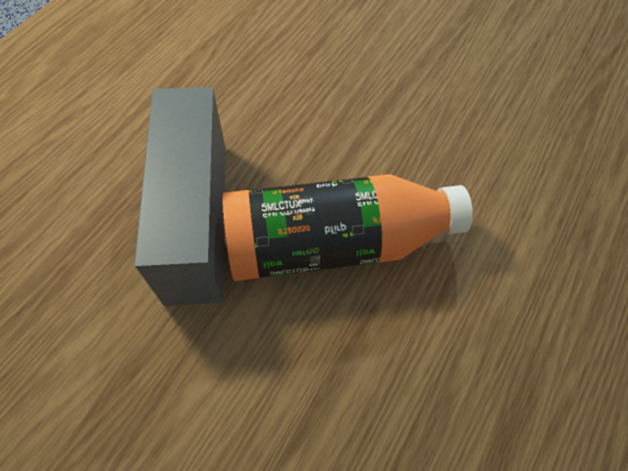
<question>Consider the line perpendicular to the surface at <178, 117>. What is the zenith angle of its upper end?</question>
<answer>About 0 deg</answer>
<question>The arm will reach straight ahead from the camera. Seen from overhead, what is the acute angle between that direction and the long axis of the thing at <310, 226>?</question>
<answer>About 78 deg</answer>
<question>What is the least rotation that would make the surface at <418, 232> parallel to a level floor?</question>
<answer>About 60 deg</answer>
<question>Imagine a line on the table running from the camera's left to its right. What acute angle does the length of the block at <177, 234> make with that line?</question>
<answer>About 86 deg</answer>
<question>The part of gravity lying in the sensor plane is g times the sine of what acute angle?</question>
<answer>About 27 deg</answer>
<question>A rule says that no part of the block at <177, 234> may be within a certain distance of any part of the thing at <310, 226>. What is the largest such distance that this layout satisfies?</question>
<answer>About 0.2in</answer>
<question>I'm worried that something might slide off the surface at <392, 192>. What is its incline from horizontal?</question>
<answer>About 5 deg</answer>
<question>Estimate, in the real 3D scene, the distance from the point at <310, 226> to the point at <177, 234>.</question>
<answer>About 2.9in</answer>
